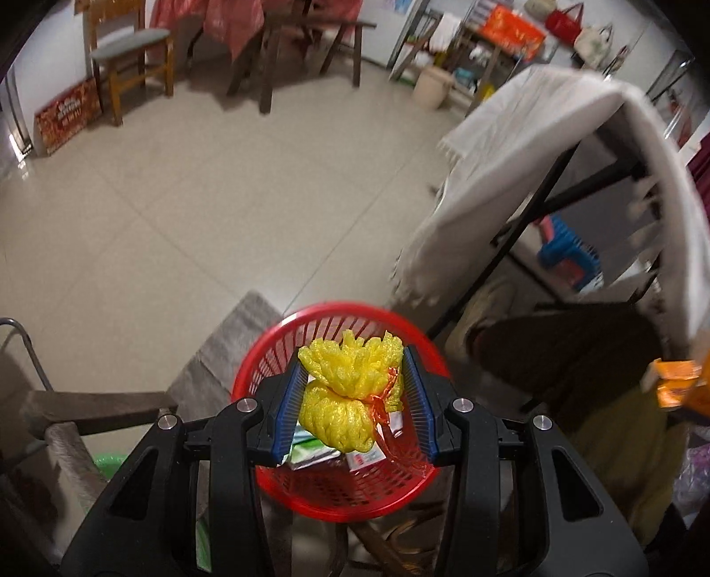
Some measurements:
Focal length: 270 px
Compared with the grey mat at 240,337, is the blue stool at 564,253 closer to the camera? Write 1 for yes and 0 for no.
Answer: 0
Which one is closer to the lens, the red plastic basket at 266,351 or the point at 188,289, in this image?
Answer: red plastic basket at 266,351
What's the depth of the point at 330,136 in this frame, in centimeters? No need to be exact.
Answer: 109
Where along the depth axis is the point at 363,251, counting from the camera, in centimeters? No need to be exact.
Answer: 84
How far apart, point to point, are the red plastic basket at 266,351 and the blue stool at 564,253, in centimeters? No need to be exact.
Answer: 141
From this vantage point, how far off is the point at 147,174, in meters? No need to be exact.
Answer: 0.72
